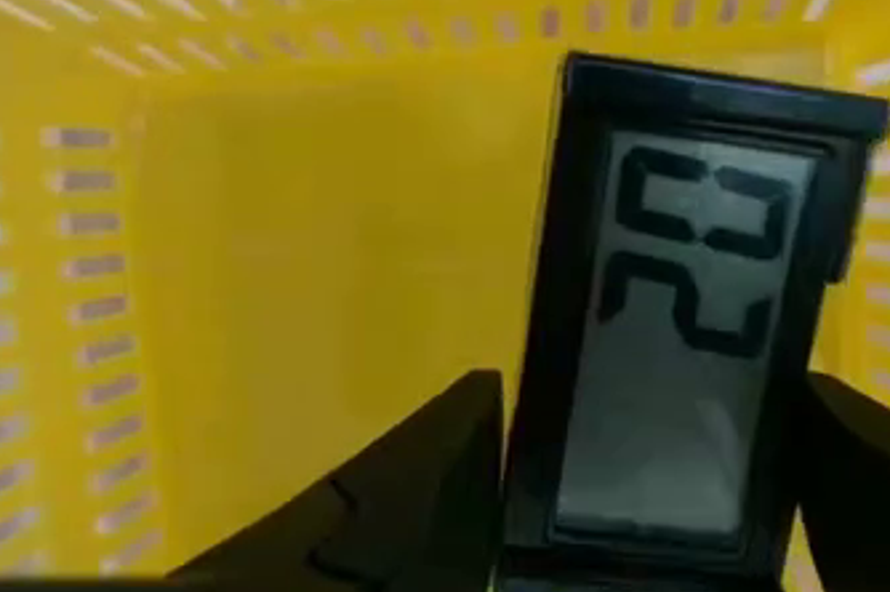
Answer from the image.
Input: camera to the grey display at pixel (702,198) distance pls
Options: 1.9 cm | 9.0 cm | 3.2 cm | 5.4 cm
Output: 9.0 cm
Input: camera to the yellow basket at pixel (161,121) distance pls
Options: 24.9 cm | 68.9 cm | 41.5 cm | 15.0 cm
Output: 15.0 cm
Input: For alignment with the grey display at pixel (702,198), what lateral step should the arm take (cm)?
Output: 0.3 cm right
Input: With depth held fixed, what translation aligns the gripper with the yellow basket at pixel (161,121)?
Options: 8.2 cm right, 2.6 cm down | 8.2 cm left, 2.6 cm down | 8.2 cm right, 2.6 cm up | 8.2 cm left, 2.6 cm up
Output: 8.2 cm left, 2.6 cm up
